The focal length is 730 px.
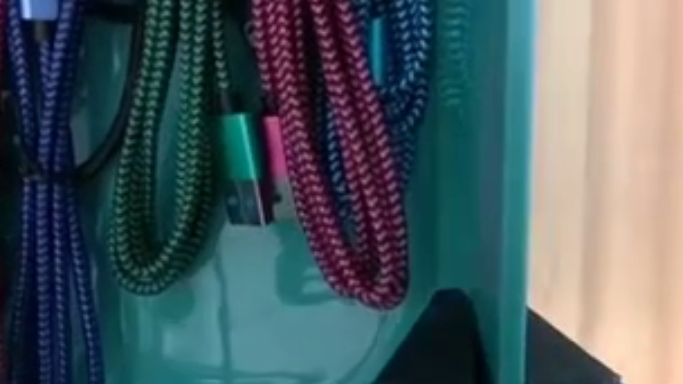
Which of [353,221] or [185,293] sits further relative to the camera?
[185,293]

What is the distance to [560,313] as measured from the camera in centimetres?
19.2

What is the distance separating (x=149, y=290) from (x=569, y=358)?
5.11 inches

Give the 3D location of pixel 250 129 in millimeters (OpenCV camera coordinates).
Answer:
(-21, -15, 176)

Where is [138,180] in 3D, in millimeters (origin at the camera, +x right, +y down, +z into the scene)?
(-49, -3, 182)

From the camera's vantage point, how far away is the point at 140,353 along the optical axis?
0.652 ft

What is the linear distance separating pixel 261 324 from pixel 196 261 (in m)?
0.02

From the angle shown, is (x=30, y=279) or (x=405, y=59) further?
(x=30, y=279)

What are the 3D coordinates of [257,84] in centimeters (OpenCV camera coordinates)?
(-2.0, -2.6, 17.8)

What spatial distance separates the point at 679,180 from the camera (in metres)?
0.19

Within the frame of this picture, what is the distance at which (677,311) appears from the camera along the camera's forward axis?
0.616 feet

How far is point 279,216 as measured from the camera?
186mm

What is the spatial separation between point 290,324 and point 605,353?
8.5 centimetres

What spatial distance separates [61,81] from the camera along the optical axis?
178 mm

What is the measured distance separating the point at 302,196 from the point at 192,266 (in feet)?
0.13

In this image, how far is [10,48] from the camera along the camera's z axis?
17.7 cm

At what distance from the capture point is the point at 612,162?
0.19m

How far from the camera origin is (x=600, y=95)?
0.19m

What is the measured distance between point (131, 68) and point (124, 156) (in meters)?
0.02

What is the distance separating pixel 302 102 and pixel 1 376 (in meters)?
0.10
